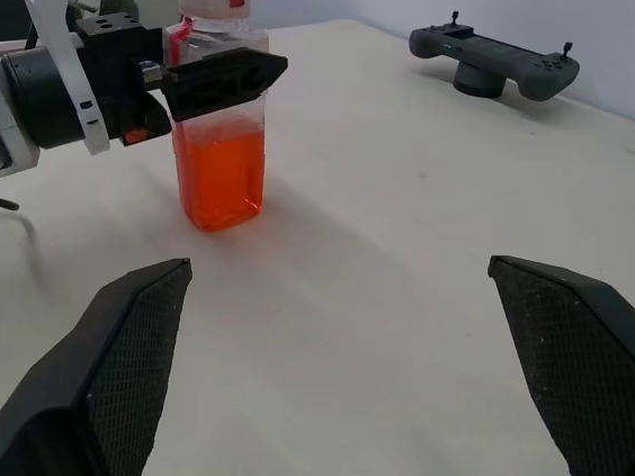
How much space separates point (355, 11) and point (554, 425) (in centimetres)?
87.6

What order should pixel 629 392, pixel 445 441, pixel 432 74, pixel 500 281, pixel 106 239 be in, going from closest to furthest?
1. pixel 629 392
2. pixel 500 281
3. pixel 445 441
4. pixel 106 239
5. pixel 432 74

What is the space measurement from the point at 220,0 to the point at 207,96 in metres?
0.05

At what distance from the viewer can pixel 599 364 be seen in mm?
70

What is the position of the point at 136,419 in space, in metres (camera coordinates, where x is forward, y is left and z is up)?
(0.070, 0.029, -0.029)

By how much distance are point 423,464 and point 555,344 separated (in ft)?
0.45

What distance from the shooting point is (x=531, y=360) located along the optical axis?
8.8 cm

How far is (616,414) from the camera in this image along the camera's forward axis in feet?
0.22

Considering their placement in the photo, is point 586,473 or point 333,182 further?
point 333,182

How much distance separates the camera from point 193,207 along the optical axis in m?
0.30

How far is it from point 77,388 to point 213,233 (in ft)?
0.85

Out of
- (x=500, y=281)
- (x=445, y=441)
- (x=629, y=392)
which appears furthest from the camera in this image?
(x=445, y=441)

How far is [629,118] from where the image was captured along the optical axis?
547mm

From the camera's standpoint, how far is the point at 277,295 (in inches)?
10.53

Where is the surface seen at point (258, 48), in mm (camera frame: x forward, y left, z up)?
(257, 35, 112)

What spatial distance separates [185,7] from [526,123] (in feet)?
1.35

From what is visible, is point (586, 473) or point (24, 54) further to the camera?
point (24, 54)

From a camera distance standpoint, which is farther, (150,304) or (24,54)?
(24,54)

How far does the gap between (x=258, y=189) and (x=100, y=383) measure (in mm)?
268

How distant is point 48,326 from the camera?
232 millimetres

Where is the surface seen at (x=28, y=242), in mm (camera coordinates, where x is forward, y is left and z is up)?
(285, 193, -3)

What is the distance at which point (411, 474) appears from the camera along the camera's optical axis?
0.622 ft

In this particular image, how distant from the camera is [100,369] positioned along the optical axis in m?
0.06
